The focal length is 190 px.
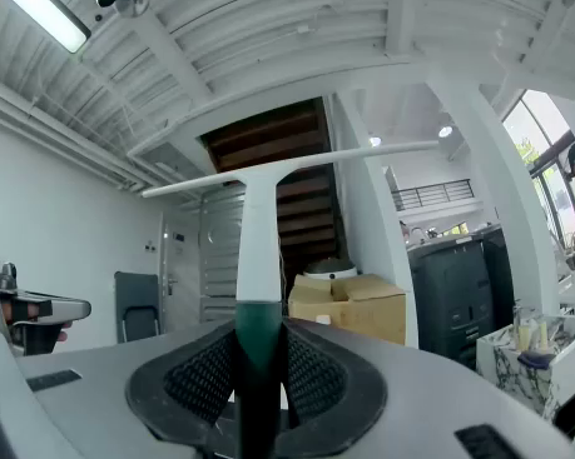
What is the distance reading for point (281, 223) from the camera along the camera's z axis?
2590mm

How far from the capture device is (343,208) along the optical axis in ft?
8.129

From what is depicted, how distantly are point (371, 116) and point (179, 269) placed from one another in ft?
18.943

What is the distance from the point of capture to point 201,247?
4.293ft

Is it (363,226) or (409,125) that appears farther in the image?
(409,125)

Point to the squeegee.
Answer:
(258,265)

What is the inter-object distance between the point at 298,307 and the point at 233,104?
5.063ft

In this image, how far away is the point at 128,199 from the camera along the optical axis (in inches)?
76.00

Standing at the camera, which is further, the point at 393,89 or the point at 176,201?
the point at 393,89

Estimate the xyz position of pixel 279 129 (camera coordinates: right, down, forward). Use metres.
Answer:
(-0.061, -0.984, 1.725)

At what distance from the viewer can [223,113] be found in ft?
4.551

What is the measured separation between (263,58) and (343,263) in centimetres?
190.6

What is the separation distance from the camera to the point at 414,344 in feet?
2.763

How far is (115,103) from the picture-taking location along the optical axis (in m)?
1.113

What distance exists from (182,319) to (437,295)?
10.092ft

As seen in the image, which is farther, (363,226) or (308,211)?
(308,211)

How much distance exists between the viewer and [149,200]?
227.4 centimetres

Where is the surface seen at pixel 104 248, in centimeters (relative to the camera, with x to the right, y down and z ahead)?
(-199.9, 22.4, 153.9)
